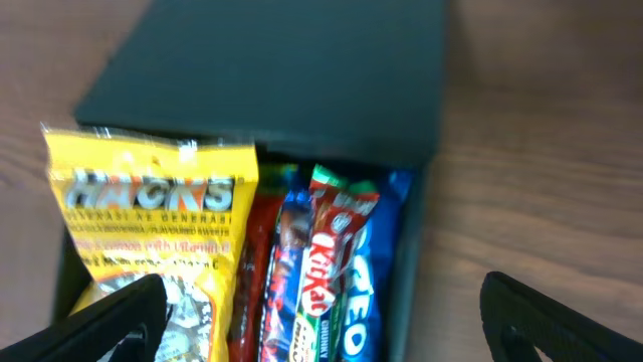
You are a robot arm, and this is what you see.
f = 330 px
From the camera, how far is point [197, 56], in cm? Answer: 19.6 cm
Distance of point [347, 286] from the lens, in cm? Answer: 18.1 cm
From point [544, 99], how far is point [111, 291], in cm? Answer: 28.1 cm
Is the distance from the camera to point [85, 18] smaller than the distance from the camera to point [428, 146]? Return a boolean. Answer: False
